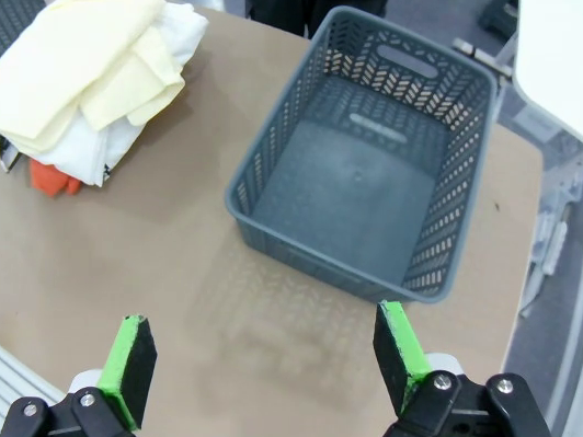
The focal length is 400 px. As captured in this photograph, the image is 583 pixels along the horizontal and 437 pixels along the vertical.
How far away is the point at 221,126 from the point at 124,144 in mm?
131

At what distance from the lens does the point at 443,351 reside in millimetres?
443

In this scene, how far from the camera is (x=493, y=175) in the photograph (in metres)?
0.529

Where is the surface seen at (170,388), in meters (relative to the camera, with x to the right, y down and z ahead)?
(-0.135, 0.191, 0.407)

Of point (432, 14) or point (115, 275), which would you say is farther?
point (432, 14)

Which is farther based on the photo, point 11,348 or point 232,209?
point 11,348

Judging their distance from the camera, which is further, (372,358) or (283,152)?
(283,152)

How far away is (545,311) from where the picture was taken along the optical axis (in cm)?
137.3

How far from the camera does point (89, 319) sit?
0.421 m

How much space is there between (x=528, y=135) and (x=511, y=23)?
26.91 inches

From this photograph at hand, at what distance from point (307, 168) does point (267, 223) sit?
3.50 inches

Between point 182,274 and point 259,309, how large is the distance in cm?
9.8

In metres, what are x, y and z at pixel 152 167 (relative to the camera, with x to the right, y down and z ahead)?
(-0.177, -0.066, 0.487)

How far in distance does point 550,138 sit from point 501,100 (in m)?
0.375

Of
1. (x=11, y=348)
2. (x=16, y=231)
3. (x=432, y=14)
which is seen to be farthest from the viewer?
(x=432, y=14)

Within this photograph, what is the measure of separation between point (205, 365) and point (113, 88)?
1.087 feet

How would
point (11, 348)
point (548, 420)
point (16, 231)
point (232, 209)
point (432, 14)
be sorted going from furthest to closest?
point (432, 14), point (548, 420), point (16, 231), point (11, 348), point (232, 209)

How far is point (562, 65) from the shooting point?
63.7 centimetres

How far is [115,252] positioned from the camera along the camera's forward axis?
0.449m

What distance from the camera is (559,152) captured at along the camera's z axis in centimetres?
163.7

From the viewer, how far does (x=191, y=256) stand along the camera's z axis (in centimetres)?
45.7

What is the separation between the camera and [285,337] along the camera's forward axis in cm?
43.7

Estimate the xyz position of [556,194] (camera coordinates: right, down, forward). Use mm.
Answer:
(1148, -103, 1463)
